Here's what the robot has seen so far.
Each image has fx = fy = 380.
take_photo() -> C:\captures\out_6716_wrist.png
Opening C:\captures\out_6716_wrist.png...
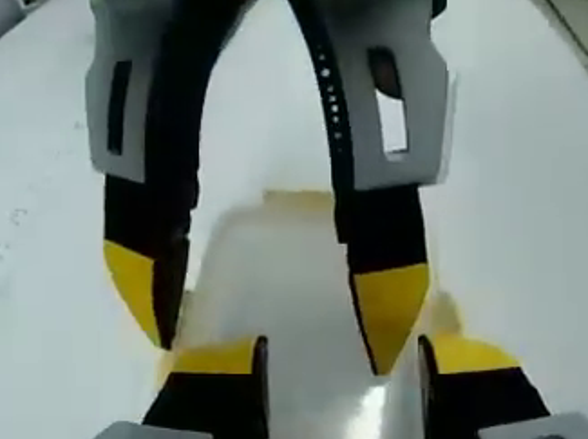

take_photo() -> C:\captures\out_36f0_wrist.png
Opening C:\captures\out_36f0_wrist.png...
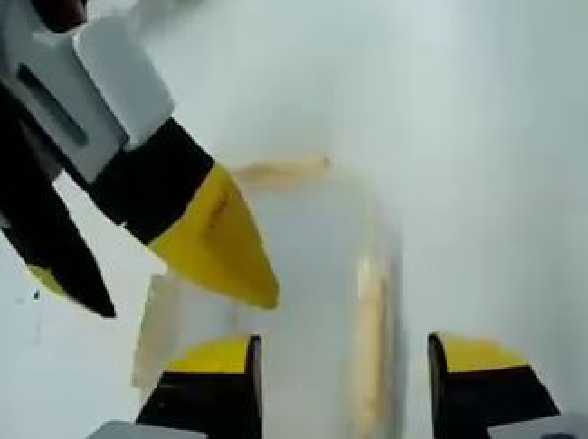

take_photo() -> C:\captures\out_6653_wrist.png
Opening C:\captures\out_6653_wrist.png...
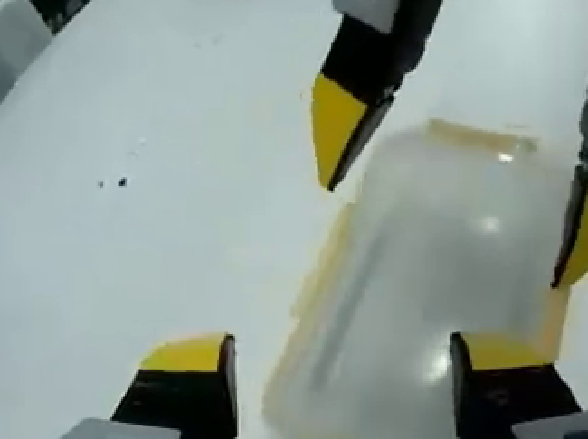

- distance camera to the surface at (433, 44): 0.32 m
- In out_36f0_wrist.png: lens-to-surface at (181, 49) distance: 0.48 m
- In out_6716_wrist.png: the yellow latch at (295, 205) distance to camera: 0.28 m
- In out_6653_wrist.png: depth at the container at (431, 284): 0.23 m
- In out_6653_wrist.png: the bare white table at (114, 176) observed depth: 0.38 m
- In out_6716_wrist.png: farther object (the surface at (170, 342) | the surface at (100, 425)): the surface at (100, 425)
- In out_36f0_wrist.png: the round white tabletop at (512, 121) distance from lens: 0.23 m
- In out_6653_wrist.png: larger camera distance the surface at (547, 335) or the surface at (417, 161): the surface at (417, 161)
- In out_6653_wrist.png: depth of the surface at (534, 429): 0.05 m
